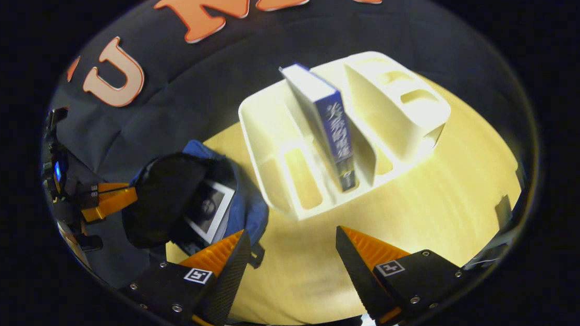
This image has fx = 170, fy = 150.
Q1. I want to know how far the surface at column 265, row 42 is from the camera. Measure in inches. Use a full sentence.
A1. The depth of the surface at column 265, row 42 is 13.7 inches.

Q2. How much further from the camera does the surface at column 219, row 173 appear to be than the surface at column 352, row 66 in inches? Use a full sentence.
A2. The depth of the surface at column 219, row 173 minus the depth of the surface at column 352, row 66 comes out to 5.2 inches.

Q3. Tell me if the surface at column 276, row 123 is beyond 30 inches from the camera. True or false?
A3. False

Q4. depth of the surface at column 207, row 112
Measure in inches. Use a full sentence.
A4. The surface at column 207, row 112 sits 20.6 inches from the camera.

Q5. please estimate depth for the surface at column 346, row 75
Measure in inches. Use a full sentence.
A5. The estimated depth of the surface at column 346, row 75 from the camera is 11.8 inches.

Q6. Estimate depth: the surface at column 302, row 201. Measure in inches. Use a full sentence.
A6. The surface at column 302, row 201 is at a depth of 13.4 inches.

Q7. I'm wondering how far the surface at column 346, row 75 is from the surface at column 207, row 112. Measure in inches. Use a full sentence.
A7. The surface at column 207, row 112 and the surface at column 346, row 75 sit about 18.5 inches from each other.

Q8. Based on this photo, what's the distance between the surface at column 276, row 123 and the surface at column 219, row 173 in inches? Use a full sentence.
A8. The real-world distance between the surface at column 276, row 123 and the surface at column 219, row 173 is approximately 7.8 inches.

